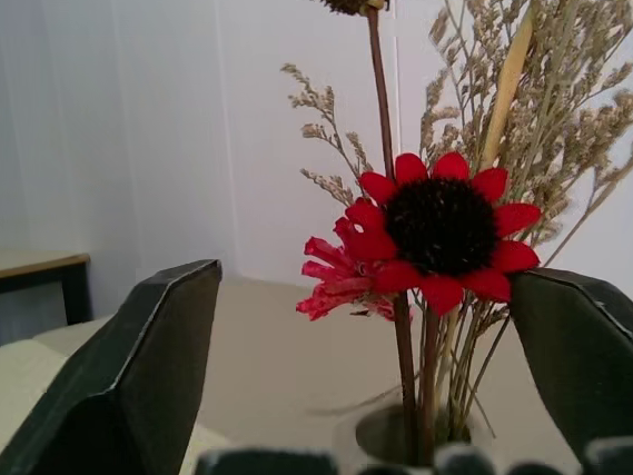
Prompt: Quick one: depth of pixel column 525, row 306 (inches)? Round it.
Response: Roughly 4 inches.

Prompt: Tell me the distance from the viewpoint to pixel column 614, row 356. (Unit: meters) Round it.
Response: 0.07 meters, roughly.

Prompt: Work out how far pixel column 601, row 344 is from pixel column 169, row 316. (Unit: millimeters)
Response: Around 69 millimeters.

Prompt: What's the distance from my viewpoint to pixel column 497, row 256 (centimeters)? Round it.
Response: Looks like 10 centimeters.

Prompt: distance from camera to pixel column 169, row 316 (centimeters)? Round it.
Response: It's about 7 centimeters away.

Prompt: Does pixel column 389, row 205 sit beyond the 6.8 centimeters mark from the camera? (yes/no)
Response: yes

